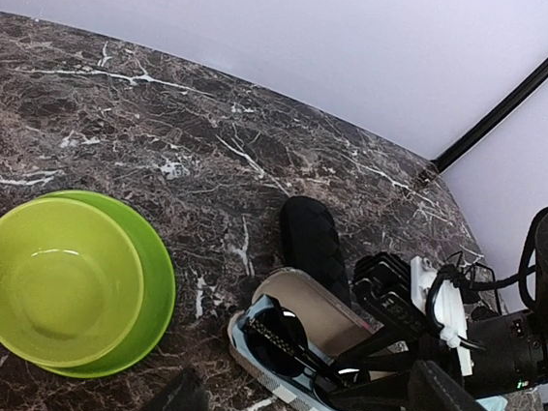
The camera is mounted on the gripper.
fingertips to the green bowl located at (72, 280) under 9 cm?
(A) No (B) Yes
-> A
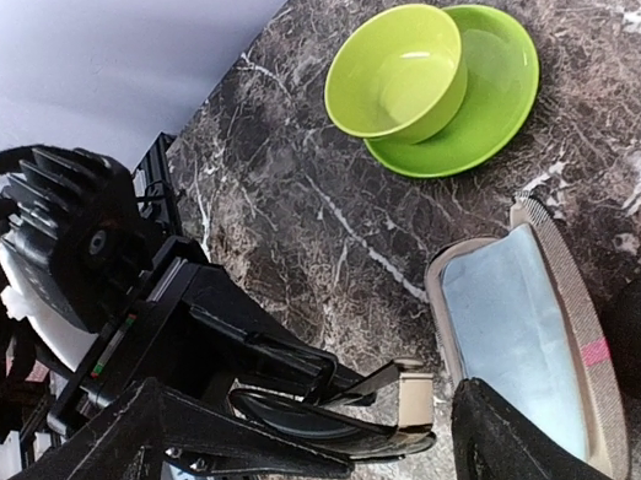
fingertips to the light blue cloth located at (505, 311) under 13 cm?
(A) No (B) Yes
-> A
